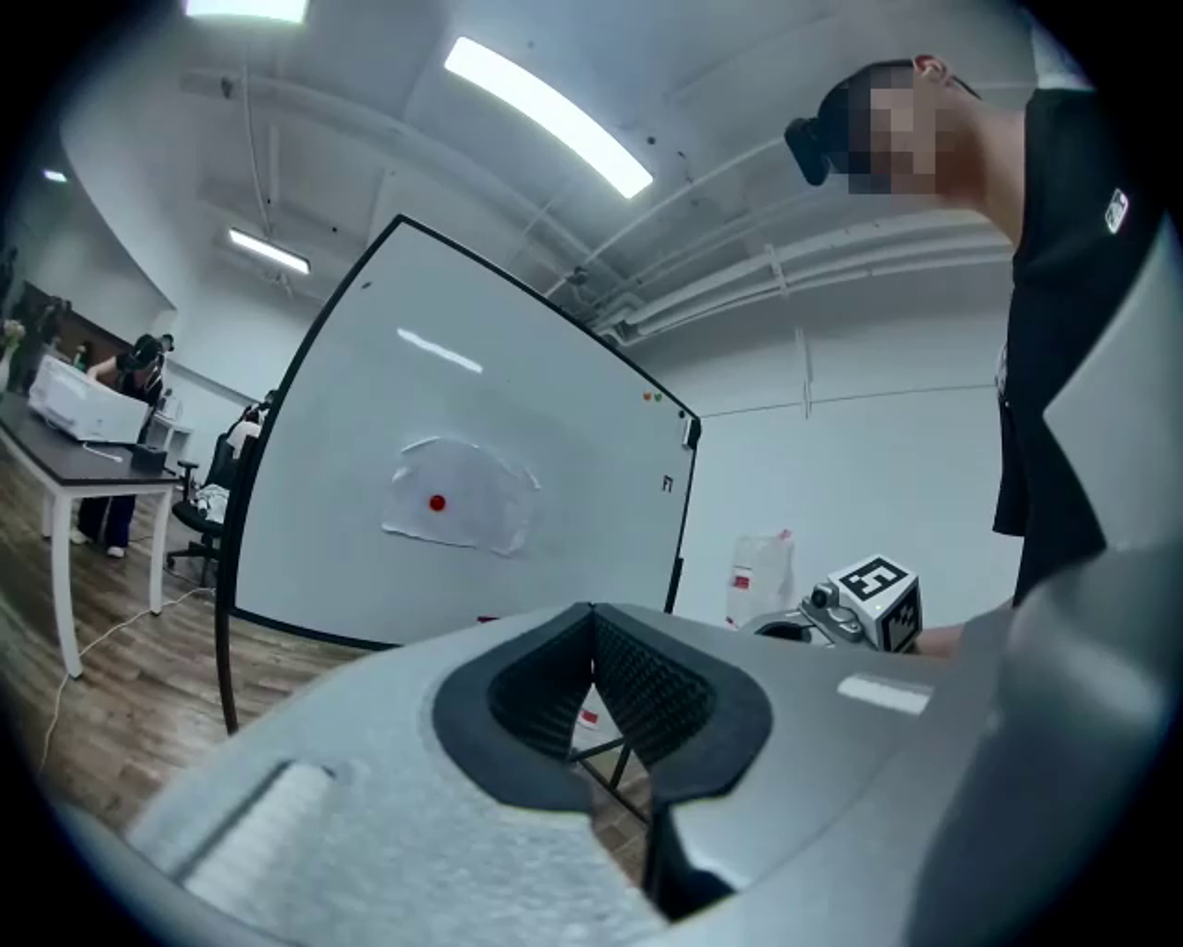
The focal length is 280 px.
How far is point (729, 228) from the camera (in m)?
1.526
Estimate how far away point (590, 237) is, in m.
2.071
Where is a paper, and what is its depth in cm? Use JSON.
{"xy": [463, 494], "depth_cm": 57.4}
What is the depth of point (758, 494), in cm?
151.8
